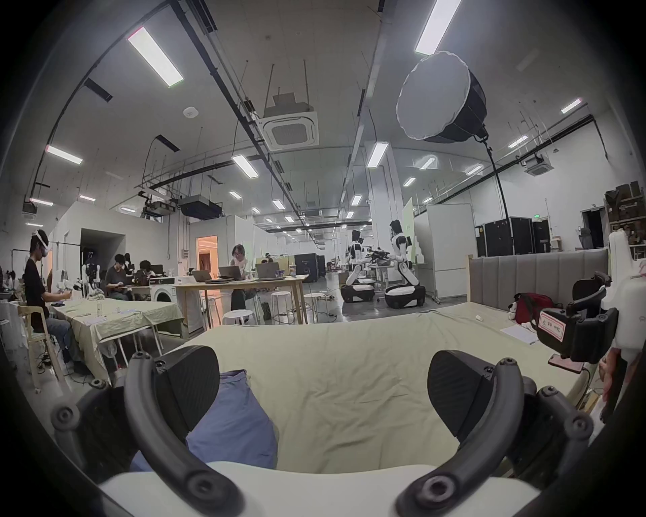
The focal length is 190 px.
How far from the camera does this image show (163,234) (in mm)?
5960

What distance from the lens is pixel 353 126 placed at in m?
5.08

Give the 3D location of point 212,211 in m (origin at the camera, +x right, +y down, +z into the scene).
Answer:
(-4.265, -1.811, 6.424)

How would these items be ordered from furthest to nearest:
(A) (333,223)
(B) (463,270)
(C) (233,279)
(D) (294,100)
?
(A) (333,223)
(D) (294,100)
(B) (463,270)
(C) (233,279)

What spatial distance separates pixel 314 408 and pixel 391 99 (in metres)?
6.04

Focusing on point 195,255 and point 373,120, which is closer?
point 373,120

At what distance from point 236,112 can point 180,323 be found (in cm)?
340.7

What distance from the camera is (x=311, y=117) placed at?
2622mm

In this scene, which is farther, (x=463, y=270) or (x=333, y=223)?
(x=333, y=223)

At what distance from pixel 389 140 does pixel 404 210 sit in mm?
3648

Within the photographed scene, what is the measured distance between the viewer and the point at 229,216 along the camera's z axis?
22.832 ft

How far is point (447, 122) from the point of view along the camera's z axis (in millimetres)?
864

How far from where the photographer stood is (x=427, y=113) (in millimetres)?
1002

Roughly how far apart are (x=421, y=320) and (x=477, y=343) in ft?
1.53

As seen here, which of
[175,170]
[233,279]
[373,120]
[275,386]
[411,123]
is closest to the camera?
[275,386]

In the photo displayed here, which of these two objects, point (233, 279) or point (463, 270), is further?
point (463, 270)

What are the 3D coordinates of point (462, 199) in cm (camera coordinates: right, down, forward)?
(634.9, -270.7, 698.1)

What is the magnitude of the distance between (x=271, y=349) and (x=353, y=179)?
7.99 m

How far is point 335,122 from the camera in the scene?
16.070 feet

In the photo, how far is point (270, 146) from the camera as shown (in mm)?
3301

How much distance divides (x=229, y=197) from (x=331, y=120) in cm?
590.3

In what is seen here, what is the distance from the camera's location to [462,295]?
117.14 inches

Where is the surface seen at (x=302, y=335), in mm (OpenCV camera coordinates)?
(-119, 446, 1054)
